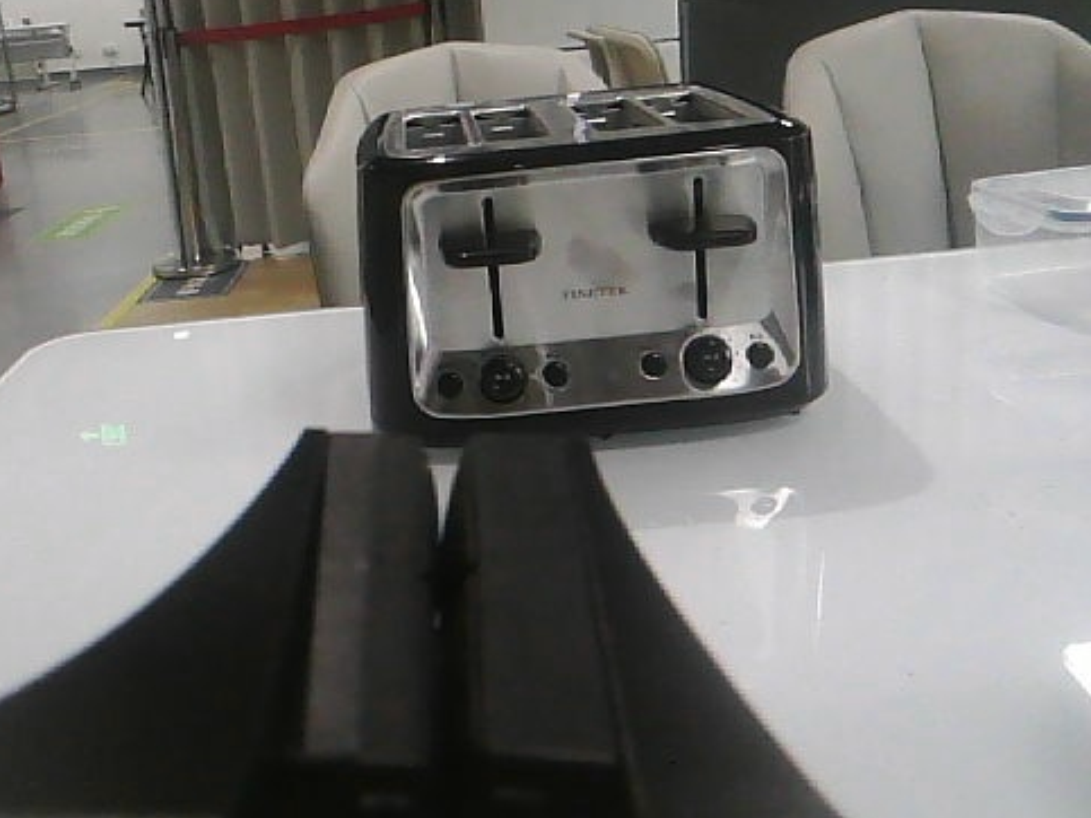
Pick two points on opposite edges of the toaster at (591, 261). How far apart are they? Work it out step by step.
Actual size ~ 24.8 cm
Opposite edges: (359, 281), (816, 243)
Size in the image = sqrt((816 - 359)**2 + (281 - 243)**2) = 459 px
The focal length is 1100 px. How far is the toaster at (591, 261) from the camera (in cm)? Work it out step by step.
Distance = focal length * actual size / size in the image = 1100 * 24.8 / 459 = 59.4 cm
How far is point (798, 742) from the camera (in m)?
0.380
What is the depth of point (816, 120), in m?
1.301
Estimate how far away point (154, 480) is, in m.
0.630
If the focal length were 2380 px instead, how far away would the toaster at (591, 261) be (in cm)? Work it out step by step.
Distance = focal length * actual size / size in the image = 2380 * 24.8 / 459 = 128.6 cm
